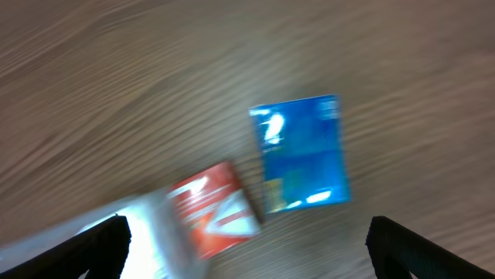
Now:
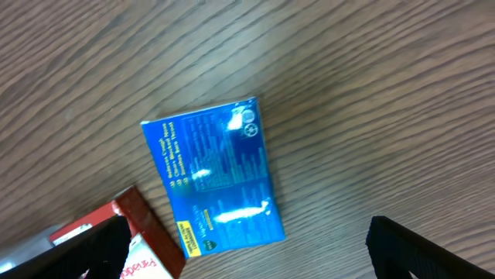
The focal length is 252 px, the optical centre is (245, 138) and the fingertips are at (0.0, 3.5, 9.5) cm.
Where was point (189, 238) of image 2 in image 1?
[278, 194]
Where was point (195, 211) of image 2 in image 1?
[285, 172]
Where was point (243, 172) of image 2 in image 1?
[324, 144]
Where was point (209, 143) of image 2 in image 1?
[302, 121]
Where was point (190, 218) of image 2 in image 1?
[282, 176]
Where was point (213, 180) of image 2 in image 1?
[302, 148]
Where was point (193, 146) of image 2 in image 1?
[290, 124]
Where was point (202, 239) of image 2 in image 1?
[287, 195]
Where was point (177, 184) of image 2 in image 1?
[274, 149]
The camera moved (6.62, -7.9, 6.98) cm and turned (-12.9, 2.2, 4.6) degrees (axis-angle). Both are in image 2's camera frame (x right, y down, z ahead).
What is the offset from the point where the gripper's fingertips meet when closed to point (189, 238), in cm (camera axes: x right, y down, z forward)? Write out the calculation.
Same point in image 1: (278, 194)
Lens distortion: small
With the camera's turn undone = (278, 194) rotated by (12.9, -2.2, -4.6) degrees = (270, 134)
Disparity in y = 134 − 238 = -104 px
Pixels from centre = 134 − 138 = -4 px
Depth = (focal length × move down − pixels from centre × move ahead) ÷ disparity = (252 × (-7.9) − (-4) × 6.98) ÷ (-104) = (-1990.8 − (-27.92)) ÷ (-104) = -1962.88 ÷ (-104) = 18.9 cm
Right of the camera = (x − centre x) × depth ÷ focal length = (189 − 245) × 18.9 ÷ 252 = -4.2 cm
Down from the camera = (y − centre y) × depth ÷ focal length = (238 − 138) × 18.9 ÷ 252 = 7.5 cm
From the fingertips = (right, down, depth) − fingertips = (-4.2, 7.5, 18.9) − (0.0, 3.5, 9.5) = (-4.2, 4.0, 9.4) cm
Would closing now pinch that exact spot? no
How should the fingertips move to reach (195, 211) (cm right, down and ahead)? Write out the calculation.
Same point in image 1: (285, 172)
Lens distortion: small
With the camera's turn undone = (285, 172) rotated by (12.9, -2.2, -4.6) degrees = (275, 112)
Disparity in y = 112 − 211 = -99 px
Pixels from centre = 112 − 138 = -26 px
Depth = (focal length × move down − pixels from centre × move ahead) ÷ disparity = (252 × (-7.9) − (-26) × 6.98) ÷ (-99) = (-1990.8 − (-181.48)) ÷ (-99) = -1809.32 ÷ (-99) = 18.3 cm
Right of the camera = (x − centre x) × depth ÷ focal length = (195 − 245) × 18.3 ÷ 252 = -3.6 cm
Down from the camera = (y − centre y) × depth ÷ focal length = (211 − 138) × 18.3 ÷ 252 = 5.3 cm
From the fingertips = (right, down, depth) − fingertips = (-3.6, 5.3, 18.3) − (0.0, 3.5, 9.5) = (-3.6, 1.8, 8.8) cm
Would closing now pinch that exact spot? no
